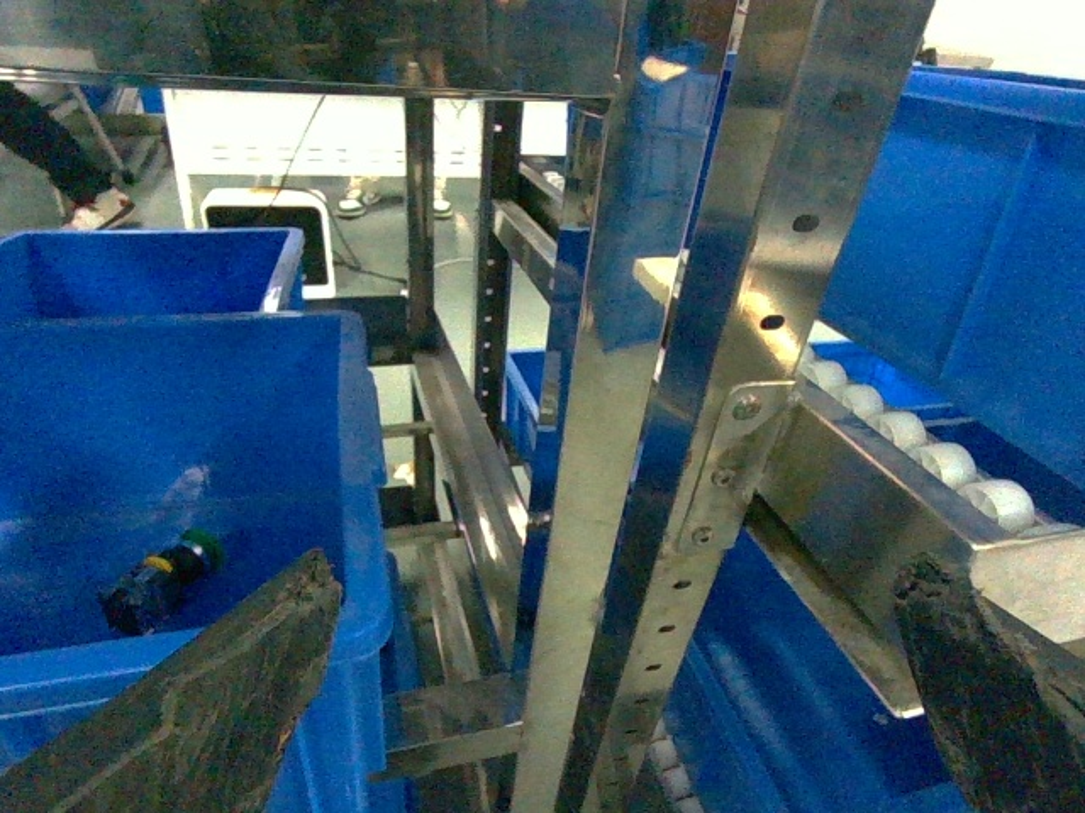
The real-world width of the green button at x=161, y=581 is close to 4.1 cm.
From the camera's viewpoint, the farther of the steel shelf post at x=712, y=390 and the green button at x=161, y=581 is the green button.
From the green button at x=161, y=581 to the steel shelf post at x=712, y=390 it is 40.0 cm.
